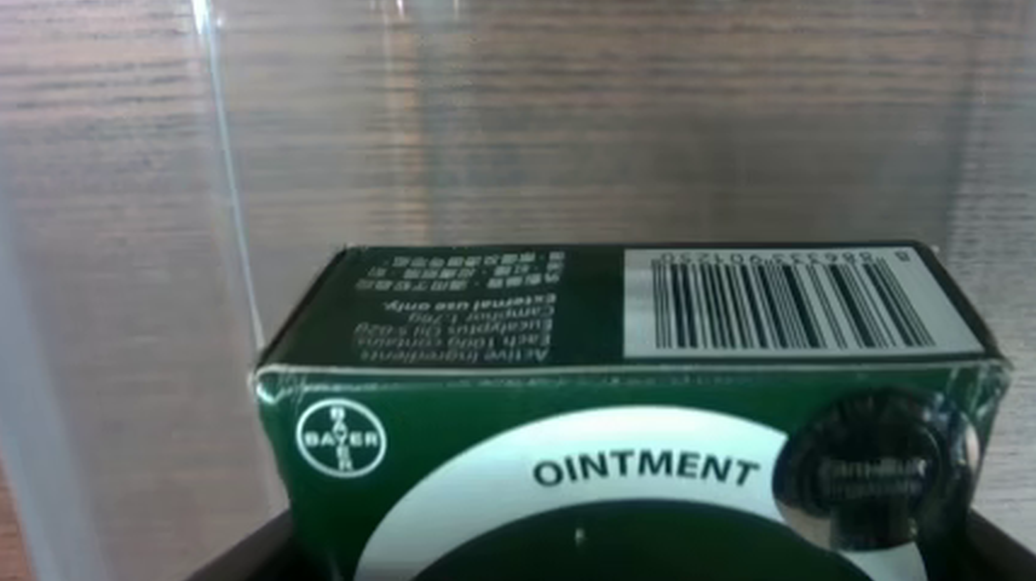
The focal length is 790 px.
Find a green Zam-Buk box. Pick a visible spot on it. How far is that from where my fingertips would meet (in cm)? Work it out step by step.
Where the fingertips would meet: pixel (631, 517), depth ≈ 9.5 cm
Green Zam-Buk box: pixel (628, 446), depth ≈ 6.9 cm
Ahead = object depth − fingertip depth = 6.9 − 9.5 = -2.6 cm
Right of the fingertips ≈ 0.0 cm
Down from the fingertips ≈ -1.6 cm
Distance = √(ahead² + right² + down²) = √((-2.6)² + 0.0² + (-1.6)²) = 3.1 cm
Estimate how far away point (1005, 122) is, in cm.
15.8
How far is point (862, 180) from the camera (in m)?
0.160
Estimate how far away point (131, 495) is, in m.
0.175
